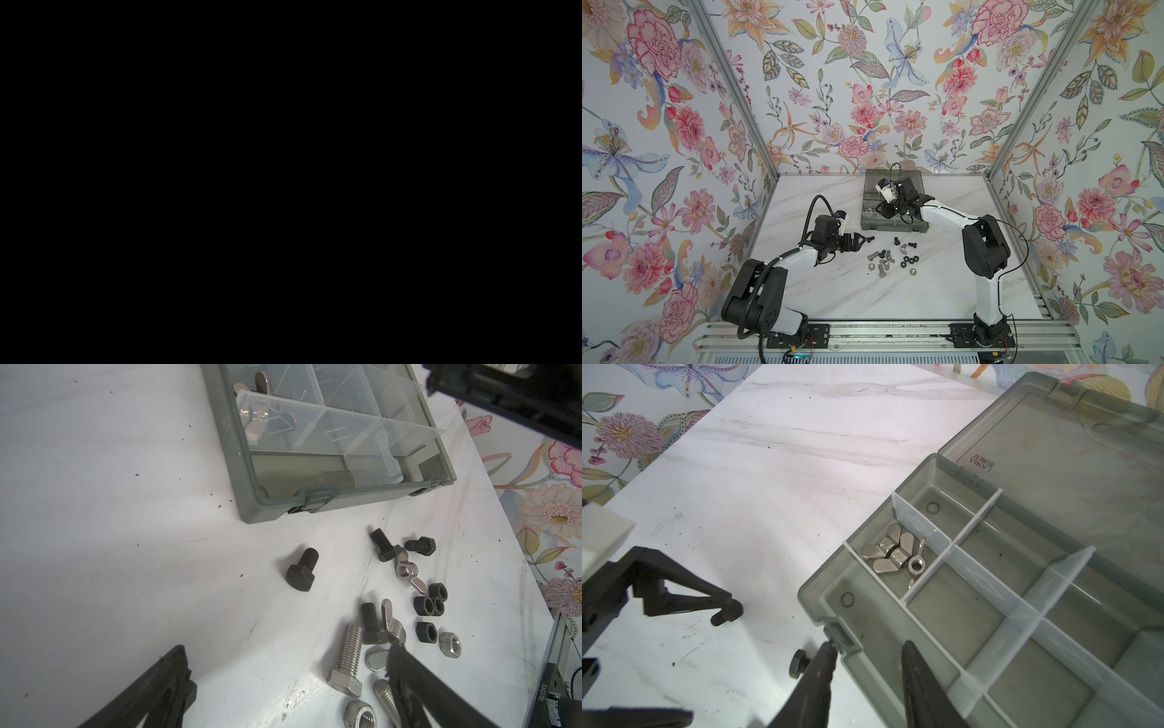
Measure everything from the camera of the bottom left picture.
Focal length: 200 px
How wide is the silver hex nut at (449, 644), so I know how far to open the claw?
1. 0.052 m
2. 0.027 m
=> 2
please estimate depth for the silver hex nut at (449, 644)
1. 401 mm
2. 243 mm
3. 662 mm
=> 2
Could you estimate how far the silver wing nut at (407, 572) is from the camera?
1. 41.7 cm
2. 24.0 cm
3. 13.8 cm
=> 2
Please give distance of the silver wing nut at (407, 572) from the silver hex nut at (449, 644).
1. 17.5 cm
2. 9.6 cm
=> 2
